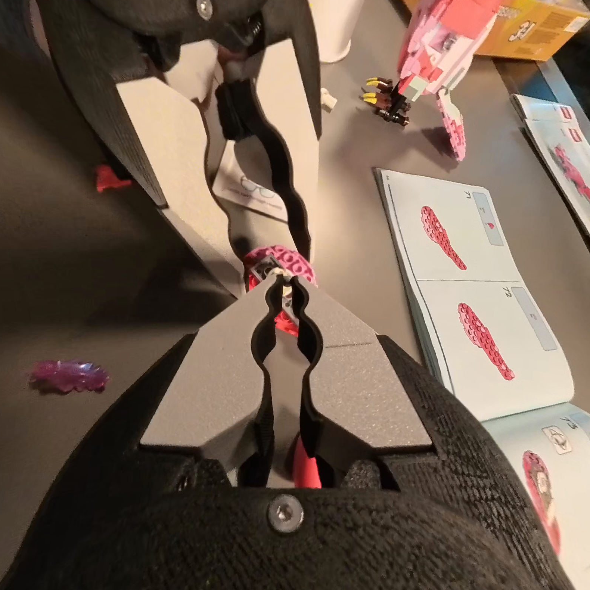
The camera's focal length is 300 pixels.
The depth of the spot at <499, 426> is 7.6 inches.
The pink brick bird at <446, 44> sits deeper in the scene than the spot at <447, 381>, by 1.5 inches.
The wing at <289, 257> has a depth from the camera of 6.9 inches.
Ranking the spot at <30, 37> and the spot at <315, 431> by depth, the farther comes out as the spot at <30, 37>.
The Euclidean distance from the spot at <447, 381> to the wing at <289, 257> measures 4.9 inches.
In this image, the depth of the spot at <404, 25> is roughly 13.9 inches.
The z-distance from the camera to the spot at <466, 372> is 7.7 inches.
